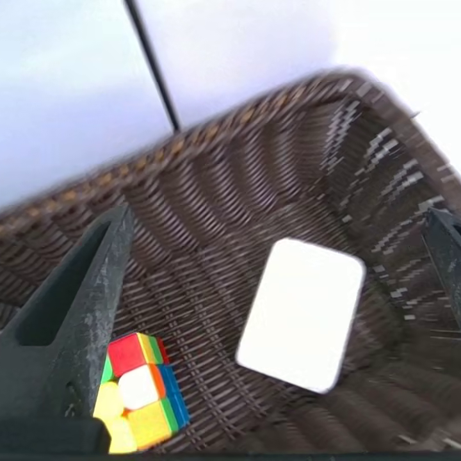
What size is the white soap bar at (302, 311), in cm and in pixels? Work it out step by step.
Physical span: about 8.3 cm
Opposite edges: (282, 379), (323, 247)
Apparent span = sqrt((323 - 282)^2 + (379 - 247)^2) = 138 px
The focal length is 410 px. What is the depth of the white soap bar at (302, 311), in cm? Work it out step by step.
Distance from the camera = focal length * physical span / apparent span = 410 * 8.3 / 138 = 24.7 cm
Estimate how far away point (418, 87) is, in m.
0.317
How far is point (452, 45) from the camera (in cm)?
28.7
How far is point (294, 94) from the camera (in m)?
0.226
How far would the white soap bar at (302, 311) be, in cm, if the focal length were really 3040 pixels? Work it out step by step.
Distance from the camera = focal length * physical span / apparent span = 3040 * 8.3 / 138 = 182.8 cm
